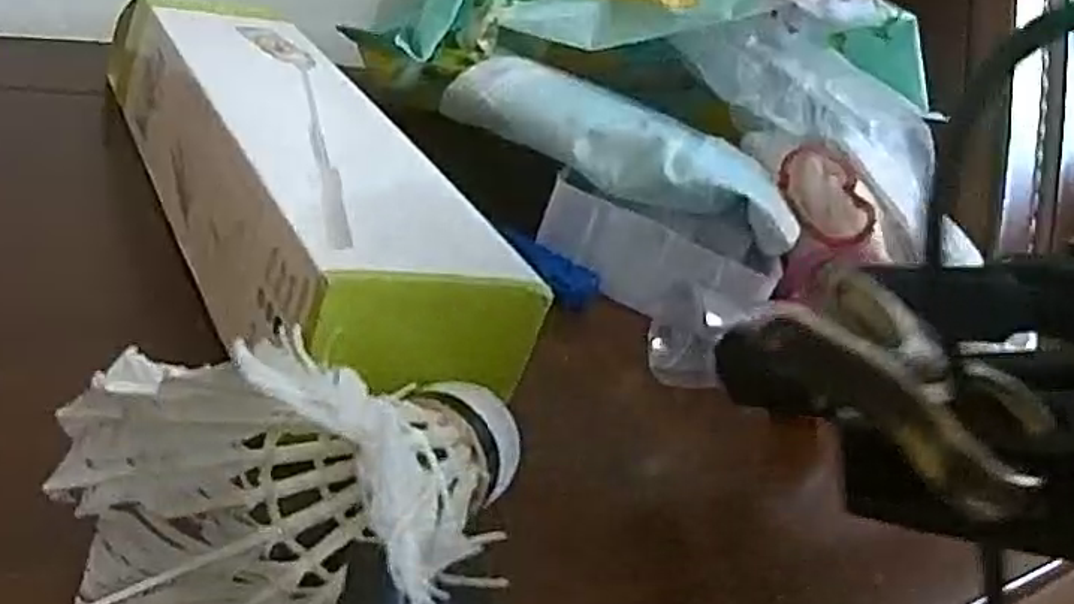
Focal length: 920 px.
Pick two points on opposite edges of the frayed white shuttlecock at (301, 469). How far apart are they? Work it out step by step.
True size ≈ 7.4 cm
Opposite edges: (78, 595), (452, 384)
Size in the image = √((452 − 78)² + (595 − 384)²) = 429 px
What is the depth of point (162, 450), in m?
0.137
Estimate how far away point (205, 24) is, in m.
0.274
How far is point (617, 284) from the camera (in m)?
0.277
